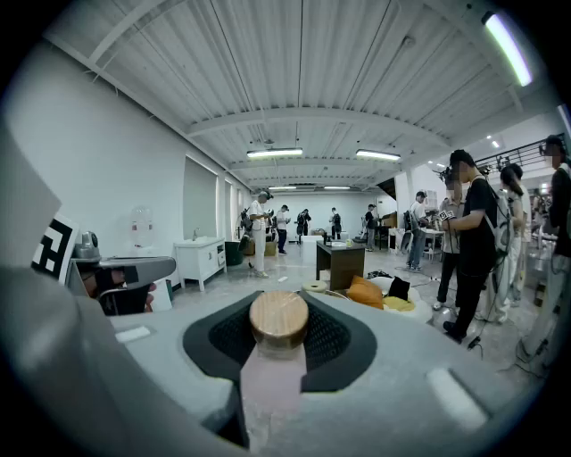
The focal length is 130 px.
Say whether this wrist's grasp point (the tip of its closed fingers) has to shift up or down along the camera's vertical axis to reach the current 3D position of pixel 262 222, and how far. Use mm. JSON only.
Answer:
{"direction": "up", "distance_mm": 106}

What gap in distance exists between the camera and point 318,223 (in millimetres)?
5437

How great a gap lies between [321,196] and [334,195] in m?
0.557

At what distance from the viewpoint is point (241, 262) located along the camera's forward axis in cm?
349.5

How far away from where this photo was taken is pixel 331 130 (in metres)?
2.264

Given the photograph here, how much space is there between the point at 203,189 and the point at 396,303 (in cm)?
408.1

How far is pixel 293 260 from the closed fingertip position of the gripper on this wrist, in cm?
380.5

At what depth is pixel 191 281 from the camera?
2191 millimetres

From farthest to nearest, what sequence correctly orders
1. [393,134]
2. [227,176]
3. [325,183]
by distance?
1. [325,183]
2. [227,176]
3. [393,134]

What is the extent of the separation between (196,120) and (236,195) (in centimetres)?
335.2

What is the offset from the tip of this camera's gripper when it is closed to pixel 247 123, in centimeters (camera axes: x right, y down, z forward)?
(-55.0, -165.7, 168.8)

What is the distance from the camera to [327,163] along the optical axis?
3.530 meters

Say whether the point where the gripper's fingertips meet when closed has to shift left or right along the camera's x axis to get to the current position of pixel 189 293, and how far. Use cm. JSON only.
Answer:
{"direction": "left", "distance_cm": 148.8}

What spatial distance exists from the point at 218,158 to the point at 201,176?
614 millimetres

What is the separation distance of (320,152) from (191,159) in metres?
3.092

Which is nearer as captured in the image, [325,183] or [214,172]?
[214,172]

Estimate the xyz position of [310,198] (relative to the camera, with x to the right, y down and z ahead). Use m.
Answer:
(1.151, -1.110, 5.448)

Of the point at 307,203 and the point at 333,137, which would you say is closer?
the point at 333,137

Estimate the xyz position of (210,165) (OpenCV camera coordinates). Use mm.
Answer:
(-1861, -1529, 3040)

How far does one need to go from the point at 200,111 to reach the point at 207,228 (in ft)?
8.420

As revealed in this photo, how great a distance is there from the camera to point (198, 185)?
9.089ft

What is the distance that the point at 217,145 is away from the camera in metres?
2.614

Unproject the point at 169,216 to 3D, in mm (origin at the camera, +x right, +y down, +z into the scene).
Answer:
(-1849, -145, 1808)

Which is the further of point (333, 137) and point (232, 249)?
point (232, 249)

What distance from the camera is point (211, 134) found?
7.179 feet

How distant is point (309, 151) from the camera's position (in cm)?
317.4

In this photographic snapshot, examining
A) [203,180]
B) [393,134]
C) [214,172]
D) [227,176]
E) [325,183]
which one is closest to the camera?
[393,134]
